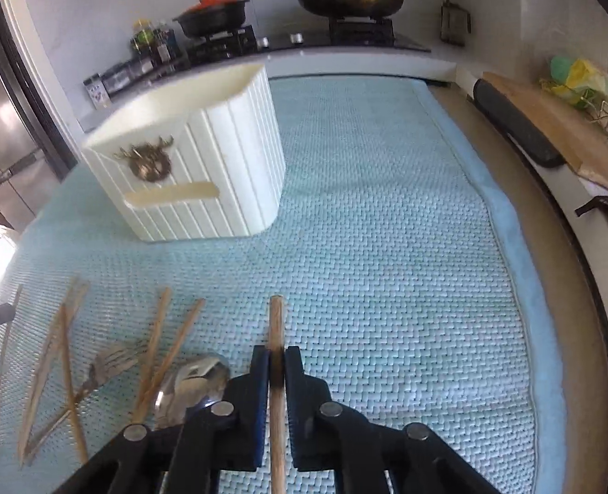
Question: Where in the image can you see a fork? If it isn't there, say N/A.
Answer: (110, 365)

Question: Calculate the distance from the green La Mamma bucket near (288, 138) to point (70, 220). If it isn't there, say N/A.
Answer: N/A

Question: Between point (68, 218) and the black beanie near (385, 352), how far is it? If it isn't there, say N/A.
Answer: N/A

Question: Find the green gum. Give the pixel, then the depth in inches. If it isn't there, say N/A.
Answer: N/A

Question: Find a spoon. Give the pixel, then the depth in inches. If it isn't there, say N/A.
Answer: (192, 384), 6.3 inches

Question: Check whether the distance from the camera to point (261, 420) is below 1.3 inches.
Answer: No.

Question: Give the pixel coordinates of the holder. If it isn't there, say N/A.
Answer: (196, 158)

